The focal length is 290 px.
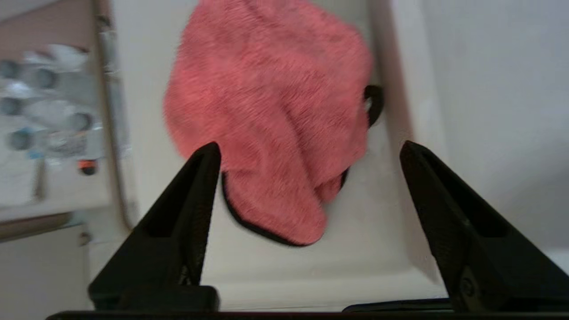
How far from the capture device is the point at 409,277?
20.7cm

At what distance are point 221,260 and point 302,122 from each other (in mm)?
141

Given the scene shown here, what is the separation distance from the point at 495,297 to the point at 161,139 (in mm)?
248

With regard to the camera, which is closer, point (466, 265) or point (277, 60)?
point (466, 265)

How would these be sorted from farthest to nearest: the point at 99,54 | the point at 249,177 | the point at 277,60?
the point at 99,54, the point at 249,177, the point at 277,60

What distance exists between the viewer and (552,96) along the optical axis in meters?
0.218

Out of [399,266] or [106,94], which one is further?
[106,94]

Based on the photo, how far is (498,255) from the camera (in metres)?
0.072

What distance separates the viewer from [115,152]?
291 mm

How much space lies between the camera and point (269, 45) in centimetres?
14.5

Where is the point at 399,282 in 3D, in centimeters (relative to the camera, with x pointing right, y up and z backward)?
(8.3, -8.6, -20.8)

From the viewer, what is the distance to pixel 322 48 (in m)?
0.157

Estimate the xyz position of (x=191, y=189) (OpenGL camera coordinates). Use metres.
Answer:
(-0.031, -0.008, -0.095)

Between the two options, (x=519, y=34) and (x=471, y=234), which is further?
(x=519, y=34)

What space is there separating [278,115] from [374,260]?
130mm

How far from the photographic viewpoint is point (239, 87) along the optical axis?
0.153m

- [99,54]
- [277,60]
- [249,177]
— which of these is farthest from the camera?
[99,54]

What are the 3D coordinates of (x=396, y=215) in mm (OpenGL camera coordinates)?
(81, -37, -208)

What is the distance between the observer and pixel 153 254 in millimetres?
72

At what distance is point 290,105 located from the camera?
16.2 cm

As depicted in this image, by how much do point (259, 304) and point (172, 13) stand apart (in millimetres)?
257

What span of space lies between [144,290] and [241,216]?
166 mm

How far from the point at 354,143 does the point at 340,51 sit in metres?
0.056
